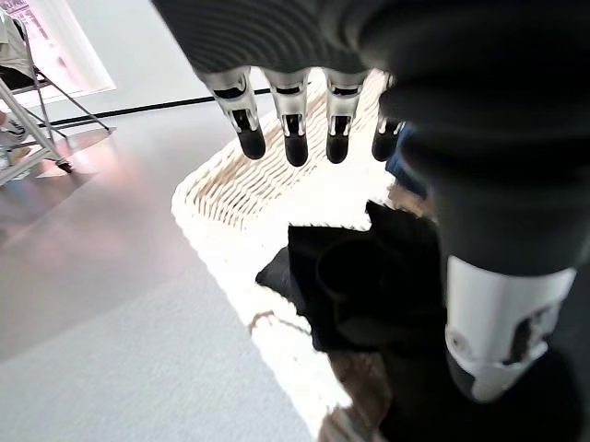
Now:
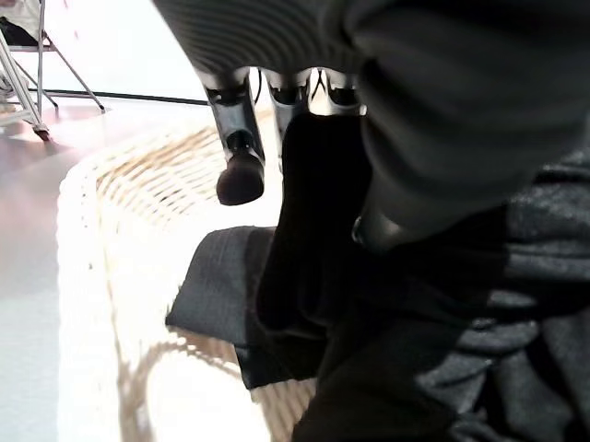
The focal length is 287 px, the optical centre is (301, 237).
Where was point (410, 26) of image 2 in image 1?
on the gripper
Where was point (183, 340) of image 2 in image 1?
[274, 314]
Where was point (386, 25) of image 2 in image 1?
on the gripper
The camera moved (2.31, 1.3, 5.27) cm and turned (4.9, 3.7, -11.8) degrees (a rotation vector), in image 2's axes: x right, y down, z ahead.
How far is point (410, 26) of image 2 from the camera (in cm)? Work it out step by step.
In image 1: it moves with the camera, so can't triangulate
Estimated depth ≈ 4.5 cm
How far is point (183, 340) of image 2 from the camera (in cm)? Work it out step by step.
In image 1: (274, 314)
Lens distortion: small
With the camera's turn undone = (274, 314) rotated by (-4.9, -3.7, 11.8) degrees = (236, 332)
Parallax in x = 236 - 183 = 53 px
Pixels from centre = 236 - 301 = -65 px
Depth = (focal length · move right - pixels from centre · move ahead) / parallax = (287 · 2.31 - (-65) · 5.27) / 53 = (662.97 - (-342.55)) / 53 = 1005.52 / 53 = 19.0 cm
